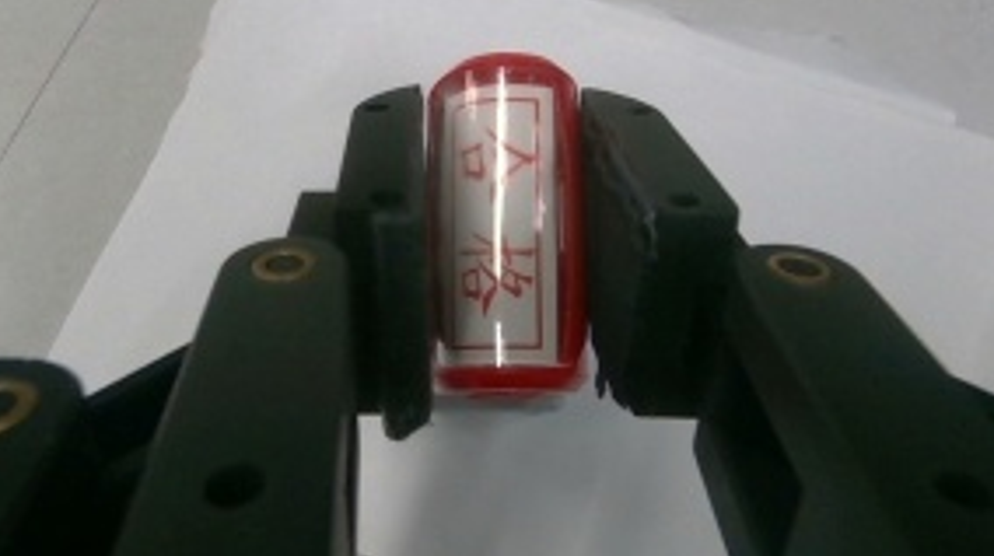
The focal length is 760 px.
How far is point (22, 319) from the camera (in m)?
0.138
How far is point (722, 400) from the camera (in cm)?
8.1
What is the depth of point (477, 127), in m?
0.107
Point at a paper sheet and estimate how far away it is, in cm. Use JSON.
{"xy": [771, 208], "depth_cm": 14.1}
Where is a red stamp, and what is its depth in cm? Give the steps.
Position in the image: (505, 229)
Edge pixels: (500, 53), (511, 392)
Span in the image = sqrt((511 - 500)**2 + (392 - 53)**2) = 339 px
Actual span ~ 4.8 cm
Distance from the camera = focal length * actual span / span in the image = 760 * 4.8 / 339 = 10.8 cm
